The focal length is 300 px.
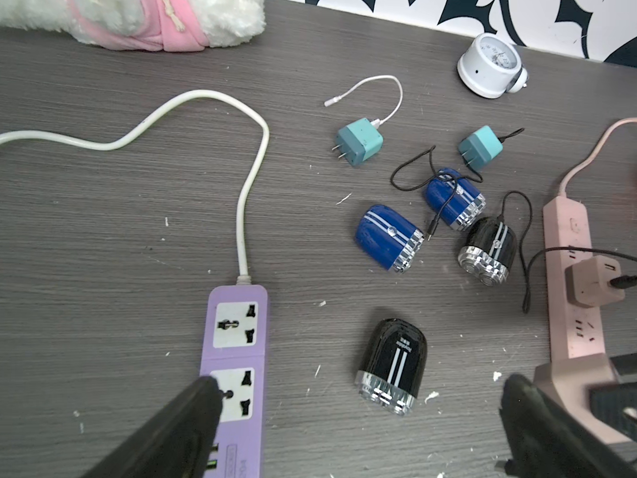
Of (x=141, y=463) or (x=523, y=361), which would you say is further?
(x=523, y=361)

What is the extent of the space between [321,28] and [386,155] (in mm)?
240

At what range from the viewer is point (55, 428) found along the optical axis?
257 millimetres

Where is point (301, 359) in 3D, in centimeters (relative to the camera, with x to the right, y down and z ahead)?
(-1.3, 10.5, 28.6)

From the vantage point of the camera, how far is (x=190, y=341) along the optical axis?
0.937 feet

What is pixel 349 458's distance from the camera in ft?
0.856

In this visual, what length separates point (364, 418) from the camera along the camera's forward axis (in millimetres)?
273

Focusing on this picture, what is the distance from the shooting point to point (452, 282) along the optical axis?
1.071 feet

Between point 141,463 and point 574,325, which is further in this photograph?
point 574,325

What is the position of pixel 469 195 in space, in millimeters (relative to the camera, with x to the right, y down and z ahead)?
(179, -49, 330)

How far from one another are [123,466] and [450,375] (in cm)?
29.2

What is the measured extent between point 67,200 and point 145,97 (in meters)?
0.138

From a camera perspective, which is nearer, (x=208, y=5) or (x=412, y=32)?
(x=208, y=5)

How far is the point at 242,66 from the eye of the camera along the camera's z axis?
0.411m

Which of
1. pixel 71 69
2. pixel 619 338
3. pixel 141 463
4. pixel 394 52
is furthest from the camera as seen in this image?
pixel 394 52

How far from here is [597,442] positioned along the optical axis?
57 millimetres

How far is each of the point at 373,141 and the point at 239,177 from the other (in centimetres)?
16.3

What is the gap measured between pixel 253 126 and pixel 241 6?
12.4cm

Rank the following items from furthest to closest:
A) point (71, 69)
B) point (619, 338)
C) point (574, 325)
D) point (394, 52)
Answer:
point (394, 52) → point (71, 69) → point (619, 338) → point (574, 325)

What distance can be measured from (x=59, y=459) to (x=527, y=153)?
59.4 centimetres

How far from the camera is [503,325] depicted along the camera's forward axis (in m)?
0.313

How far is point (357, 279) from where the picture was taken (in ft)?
1.044

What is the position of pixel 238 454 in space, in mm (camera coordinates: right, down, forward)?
(-56, 146, 231)
